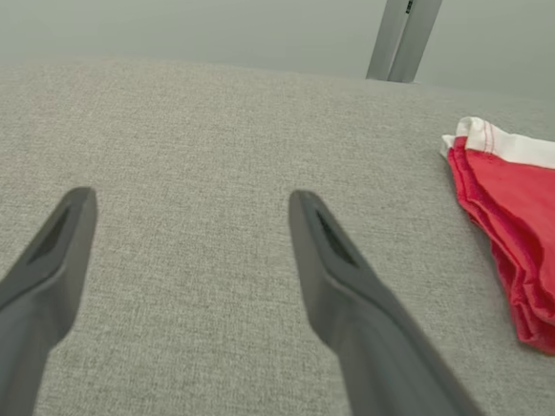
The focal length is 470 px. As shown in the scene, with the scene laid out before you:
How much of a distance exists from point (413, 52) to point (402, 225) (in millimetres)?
564

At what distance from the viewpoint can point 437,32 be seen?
74.4cm

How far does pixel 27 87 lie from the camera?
1.188 ft

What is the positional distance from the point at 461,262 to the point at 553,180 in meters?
0.099

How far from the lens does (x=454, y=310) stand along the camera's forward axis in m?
0.238

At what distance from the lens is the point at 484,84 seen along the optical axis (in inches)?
31.49

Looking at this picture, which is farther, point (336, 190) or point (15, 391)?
point (336, 190)

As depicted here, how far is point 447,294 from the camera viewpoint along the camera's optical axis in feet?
0.804

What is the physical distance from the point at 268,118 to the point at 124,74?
0.145 metres

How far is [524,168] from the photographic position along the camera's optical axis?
318mm

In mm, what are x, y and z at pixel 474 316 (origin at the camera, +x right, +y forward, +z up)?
(88, 238, -49)

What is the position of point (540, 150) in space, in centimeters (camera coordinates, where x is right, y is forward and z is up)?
(16.3, 32.8, 3.7)

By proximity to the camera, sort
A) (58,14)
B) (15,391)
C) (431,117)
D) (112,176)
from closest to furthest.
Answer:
(15,391)
(112,176)
(431,117)
(58,14)

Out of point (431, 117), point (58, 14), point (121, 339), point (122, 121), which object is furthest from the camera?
point (58, 14)

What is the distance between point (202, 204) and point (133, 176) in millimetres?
49

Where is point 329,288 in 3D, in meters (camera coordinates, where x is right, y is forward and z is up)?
(0.009, 0.086, -0.014)

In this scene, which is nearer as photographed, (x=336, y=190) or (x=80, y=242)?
(x=80, y=242)

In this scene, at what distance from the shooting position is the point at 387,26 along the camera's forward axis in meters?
0.731

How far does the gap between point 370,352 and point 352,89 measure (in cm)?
37.5

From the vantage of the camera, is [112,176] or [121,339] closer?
[121,339]

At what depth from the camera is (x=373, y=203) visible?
0.945 ft

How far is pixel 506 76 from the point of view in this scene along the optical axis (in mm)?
795

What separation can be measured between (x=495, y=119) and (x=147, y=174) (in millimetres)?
287
